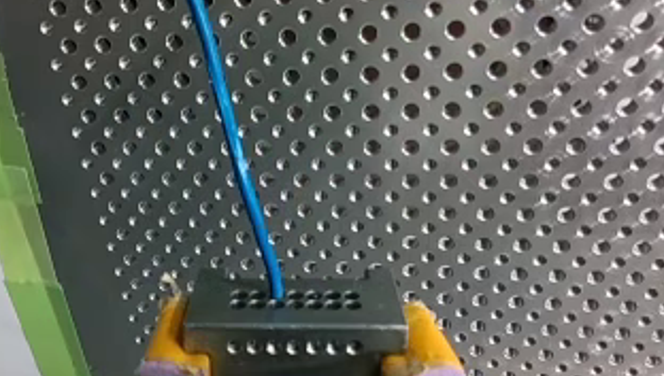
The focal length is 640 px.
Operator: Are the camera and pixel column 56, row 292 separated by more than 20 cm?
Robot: Yes
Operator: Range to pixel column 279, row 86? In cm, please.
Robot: Close to 33.4 cm.
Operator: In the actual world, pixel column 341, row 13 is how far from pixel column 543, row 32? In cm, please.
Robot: I'd say 9.3 cm.
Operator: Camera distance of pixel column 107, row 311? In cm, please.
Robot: It's about 43.1 cm away.
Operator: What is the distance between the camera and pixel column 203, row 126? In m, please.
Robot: I'd say 0.351 m.
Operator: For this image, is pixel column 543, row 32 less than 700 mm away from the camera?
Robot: Yes
